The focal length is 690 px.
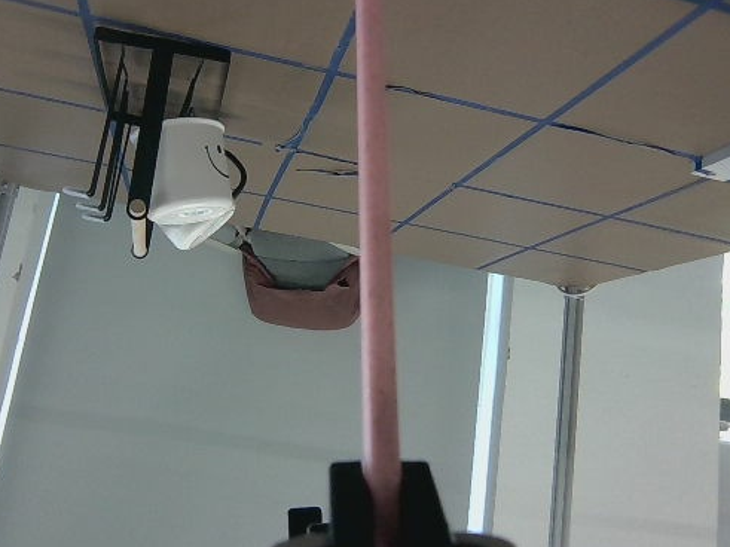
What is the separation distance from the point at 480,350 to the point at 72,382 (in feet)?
4.95

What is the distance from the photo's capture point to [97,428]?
7.770ft

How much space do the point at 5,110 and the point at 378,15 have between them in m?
0.88

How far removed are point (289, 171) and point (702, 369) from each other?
2.29 metres

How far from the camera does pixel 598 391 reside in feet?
8.58

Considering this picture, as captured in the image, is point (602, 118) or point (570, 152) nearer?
point (602, 118)

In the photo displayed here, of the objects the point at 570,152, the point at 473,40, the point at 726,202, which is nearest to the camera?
the point at 473,40

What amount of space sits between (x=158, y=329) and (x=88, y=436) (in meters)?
0.43

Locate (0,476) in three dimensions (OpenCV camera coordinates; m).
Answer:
(-1.220, 0.681, 2.272)

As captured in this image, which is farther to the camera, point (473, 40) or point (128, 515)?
point (128, 515)

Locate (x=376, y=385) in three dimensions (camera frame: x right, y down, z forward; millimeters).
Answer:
(3, 25, 154)

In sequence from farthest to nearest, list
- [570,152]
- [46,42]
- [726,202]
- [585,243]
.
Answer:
[585,243]
[726,202]
[570,152]
[46,42]

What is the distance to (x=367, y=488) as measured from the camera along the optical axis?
14.5 centimetres

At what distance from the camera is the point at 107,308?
7.932ft

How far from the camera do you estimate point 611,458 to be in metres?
2.60

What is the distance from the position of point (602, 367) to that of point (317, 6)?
232.3 centimetres

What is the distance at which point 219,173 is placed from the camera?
671mm

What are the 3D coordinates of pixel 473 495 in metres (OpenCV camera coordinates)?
(0.402, 0.826, 2.622)

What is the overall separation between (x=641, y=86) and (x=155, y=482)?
7.208 ft

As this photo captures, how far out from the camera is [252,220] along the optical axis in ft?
4.30

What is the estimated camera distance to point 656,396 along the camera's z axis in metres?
2.67

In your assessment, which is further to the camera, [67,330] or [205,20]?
[67,330]

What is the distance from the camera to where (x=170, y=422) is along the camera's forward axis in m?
2.43
